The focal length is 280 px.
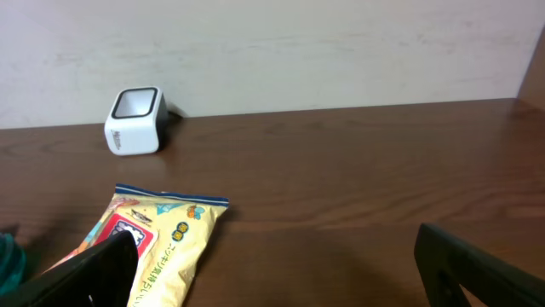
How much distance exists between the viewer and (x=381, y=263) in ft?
0.880

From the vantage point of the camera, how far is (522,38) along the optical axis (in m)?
0.535

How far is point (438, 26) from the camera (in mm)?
523

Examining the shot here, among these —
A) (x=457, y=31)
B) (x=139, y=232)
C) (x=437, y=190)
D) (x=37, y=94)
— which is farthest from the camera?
(x=37, y=94)

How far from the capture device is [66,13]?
1.662 ft

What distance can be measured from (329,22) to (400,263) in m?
0.433

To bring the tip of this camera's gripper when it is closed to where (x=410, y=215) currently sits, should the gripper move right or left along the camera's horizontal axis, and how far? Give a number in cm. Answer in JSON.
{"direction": "right", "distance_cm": 16.3}

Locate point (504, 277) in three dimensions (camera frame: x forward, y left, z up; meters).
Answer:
(0.061, -0.052, -0.028)

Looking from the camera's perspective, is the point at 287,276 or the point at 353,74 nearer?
the point at 287,276

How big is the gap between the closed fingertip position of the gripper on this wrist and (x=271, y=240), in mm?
216

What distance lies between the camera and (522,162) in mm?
394

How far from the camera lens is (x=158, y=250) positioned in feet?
0.832

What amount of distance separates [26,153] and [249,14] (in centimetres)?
49.4

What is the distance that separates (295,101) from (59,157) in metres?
0.462

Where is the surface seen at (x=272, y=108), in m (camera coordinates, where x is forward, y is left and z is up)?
(0.603, -0.005, 0.095)

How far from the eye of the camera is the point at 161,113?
507 millimetres

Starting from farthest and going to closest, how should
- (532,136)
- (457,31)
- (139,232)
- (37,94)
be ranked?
(37,94) → (457,31) → (532,136) → (139,232)

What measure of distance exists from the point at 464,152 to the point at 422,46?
23.8 centimetres

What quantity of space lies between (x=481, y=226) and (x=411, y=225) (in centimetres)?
7.4

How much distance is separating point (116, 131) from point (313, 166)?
32.8cm

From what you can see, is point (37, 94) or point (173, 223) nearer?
point (173, 223)

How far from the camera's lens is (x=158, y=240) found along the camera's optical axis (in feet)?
0.847

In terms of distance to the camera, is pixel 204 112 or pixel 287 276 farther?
pixel 204 112

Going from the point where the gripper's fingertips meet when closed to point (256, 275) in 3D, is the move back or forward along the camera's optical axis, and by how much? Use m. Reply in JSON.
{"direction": "forward", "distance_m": 0.171}

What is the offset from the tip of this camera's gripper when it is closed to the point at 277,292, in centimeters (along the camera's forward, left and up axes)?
(15.5, -0.7, -9.2)

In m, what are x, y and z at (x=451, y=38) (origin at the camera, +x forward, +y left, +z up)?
(0.535, -0.355, 0.222)

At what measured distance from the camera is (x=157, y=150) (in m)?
0.486
